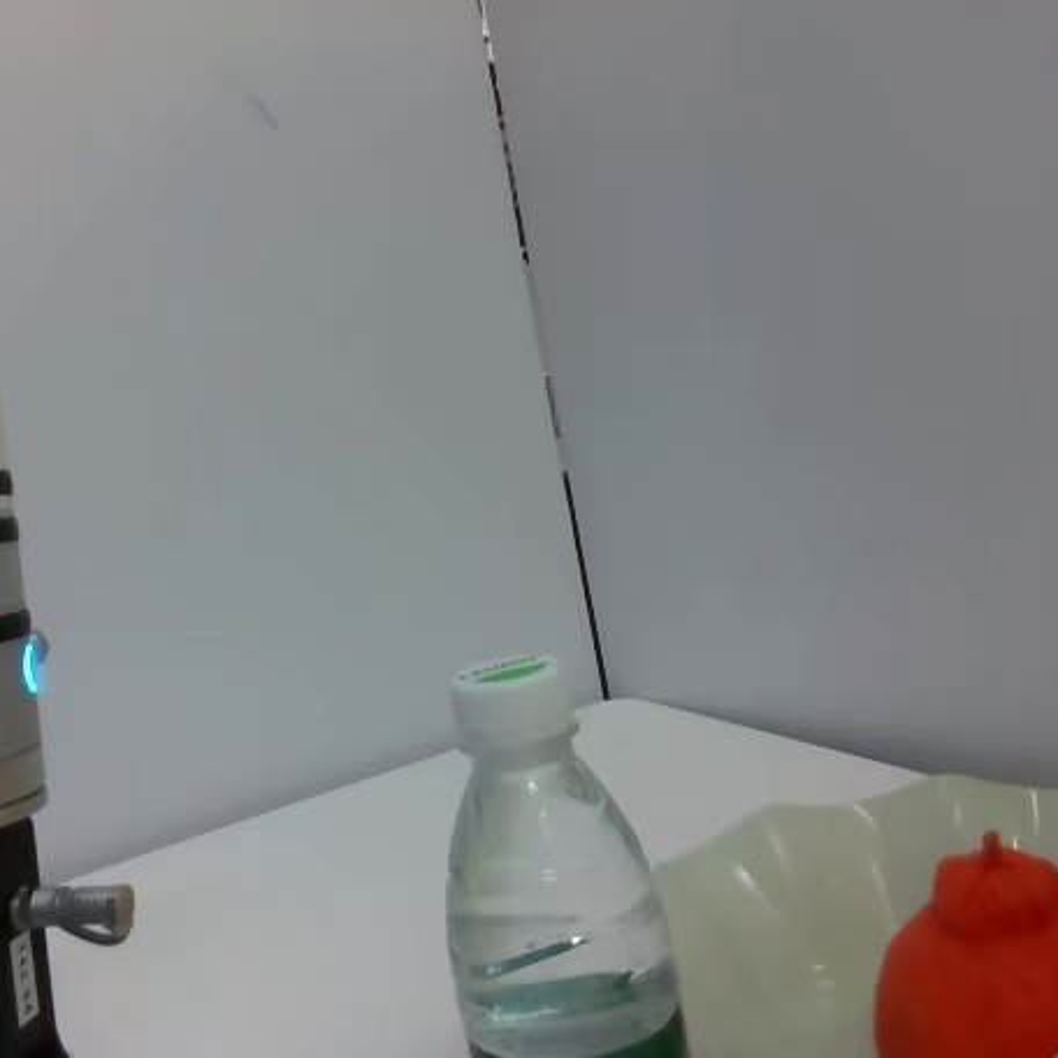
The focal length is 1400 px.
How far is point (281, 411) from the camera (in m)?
0.863
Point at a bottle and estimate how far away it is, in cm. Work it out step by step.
Location: (553, 873)
Edges: (449, 878), (640, 851)
Span in the image = √((640 − 449)² + (878 − 851)²) = 193 px
True span ≈ 5.1 cm
Distance from the camera = focal length × true span ÷ span in the image = 1400 × 5.1 ÷ 193 = 37.0 cm
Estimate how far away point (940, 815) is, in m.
0.542
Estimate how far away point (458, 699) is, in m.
0.367
